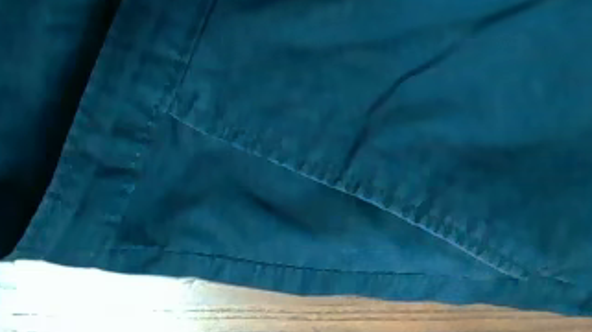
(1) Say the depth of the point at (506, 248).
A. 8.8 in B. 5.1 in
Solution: A
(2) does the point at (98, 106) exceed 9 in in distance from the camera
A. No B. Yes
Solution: A
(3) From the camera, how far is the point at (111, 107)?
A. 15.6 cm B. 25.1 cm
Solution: A
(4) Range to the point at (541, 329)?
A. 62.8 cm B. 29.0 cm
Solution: B
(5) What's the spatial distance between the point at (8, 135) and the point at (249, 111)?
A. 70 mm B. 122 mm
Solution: A
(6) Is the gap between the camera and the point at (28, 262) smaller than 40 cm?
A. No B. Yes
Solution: B
